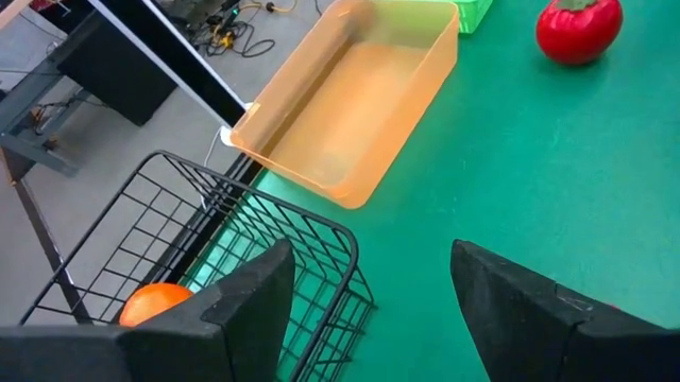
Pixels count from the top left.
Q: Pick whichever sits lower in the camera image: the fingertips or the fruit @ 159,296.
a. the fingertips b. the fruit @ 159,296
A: b.
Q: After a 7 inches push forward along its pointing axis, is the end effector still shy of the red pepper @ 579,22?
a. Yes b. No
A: a.
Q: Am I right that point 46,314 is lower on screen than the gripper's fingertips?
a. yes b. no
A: a.
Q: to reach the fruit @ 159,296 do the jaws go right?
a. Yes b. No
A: b.
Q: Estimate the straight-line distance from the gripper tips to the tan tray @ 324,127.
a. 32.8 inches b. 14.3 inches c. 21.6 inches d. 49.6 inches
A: b.
